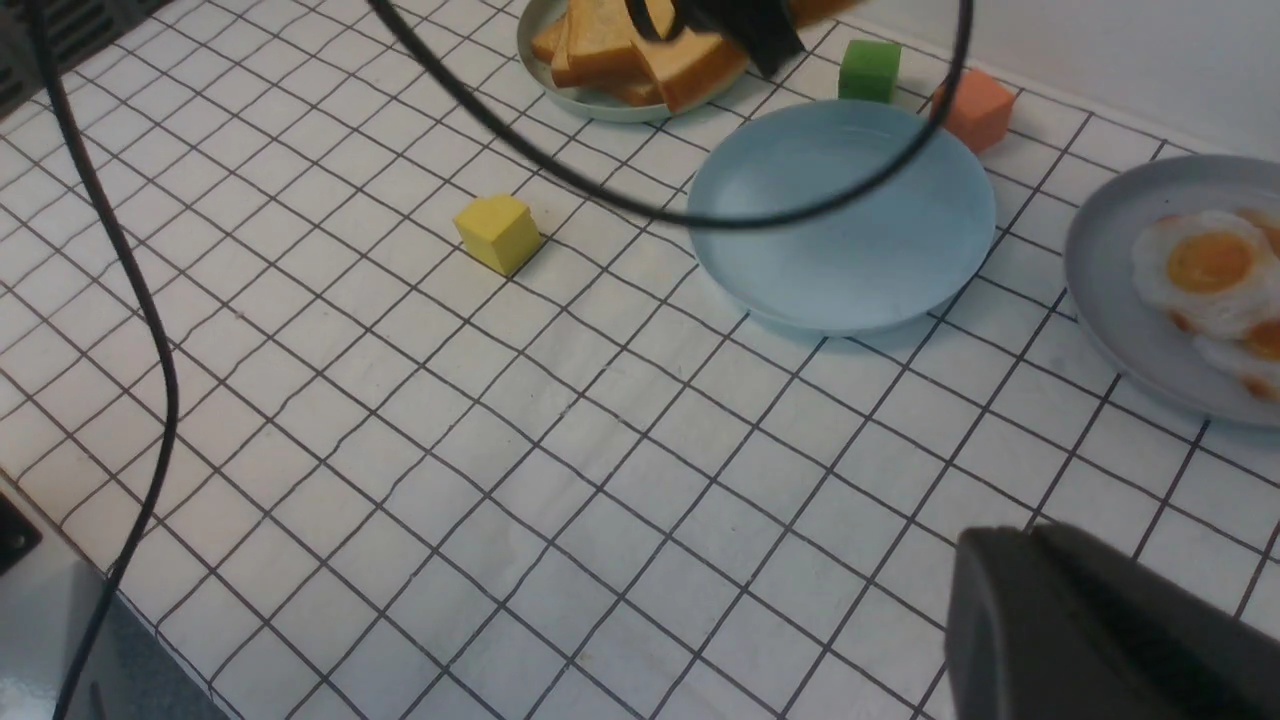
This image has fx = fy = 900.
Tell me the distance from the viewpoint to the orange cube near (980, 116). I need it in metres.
0.572 metres
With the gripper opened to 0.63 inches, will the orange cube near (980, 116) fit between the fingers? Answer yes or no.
no
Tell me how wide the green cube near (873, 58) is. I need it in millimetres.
38 millimetres
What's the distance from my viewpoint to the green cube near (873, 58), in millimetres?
609 millimetres
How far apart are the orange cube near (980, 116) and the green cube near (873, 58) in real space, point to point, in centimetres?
8.5 centimetres
